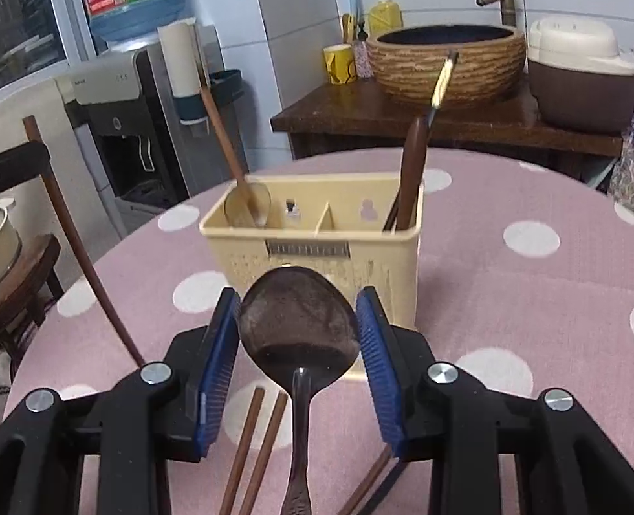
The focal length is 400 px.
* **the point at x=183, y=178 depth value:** 93.7 centimeters
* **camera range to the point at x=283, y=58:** 91.9 centimeters
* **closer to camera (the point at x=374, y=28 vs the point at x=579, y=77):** The point at x=579, y=77
